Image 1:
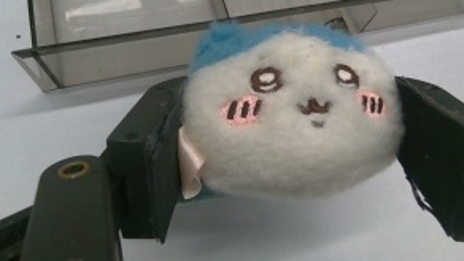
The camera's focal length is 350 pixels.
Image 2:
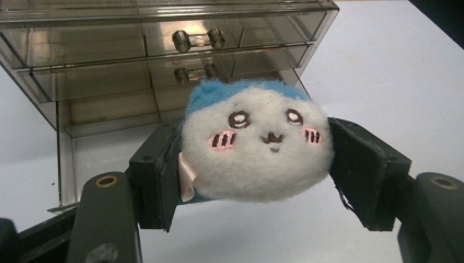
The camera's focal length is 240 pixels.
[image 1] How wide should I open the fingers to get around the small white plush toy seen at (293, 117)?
I'd estimate 2.1 inches.
